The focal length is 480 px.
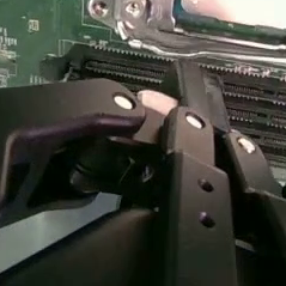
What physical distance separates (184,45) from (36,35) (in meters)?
0.06

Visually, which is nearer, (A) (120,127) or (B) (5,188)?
(B) (5,188)

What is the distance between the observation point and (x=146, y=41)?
0.556 ft

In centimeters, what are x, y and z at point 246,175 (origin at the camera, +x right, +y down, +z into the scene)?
(2.4, 0.8, 11.1)

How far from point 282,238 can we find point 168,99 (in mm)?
57

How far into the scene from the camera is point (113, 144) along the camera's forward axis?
0.11m

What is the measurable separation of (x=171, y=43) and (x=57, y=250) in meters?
0.11

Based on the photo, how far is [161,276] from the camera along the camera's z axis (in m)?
0.07

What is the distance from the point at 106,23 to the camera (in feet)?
0.56

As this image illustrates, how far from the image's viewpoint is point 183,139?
109 millimetres

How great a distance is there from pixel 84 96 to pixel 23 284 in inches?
1.95

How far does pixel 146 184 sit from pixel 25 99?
33 millimetres

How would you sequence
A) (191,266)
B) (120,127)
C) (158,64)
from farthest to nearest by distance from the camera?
(158,64) > (120,127) > (191,266)

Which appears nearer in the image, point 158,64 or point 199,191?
point 199,191

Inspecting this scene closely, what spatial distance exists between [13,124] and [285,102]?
0.12 metres

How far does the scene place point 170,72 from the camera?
154 mm

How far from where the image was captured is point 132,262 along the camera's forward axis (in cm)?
7.7

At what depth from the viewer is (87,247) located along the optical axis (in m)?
0.08

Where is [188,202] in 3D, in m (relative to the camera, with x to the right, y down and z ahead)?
(0.008, 0.011, 0.085)

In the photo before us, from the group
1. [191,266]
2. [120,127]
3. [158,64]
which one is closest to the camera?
[191,266]

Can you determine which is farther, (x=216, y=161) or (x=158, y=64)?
(x=158, y=64)

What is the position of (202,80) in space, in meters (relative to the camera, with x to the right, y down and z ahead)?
(0.019, -0.020, 0.148)

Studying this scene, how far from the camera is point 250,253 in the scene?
94mm
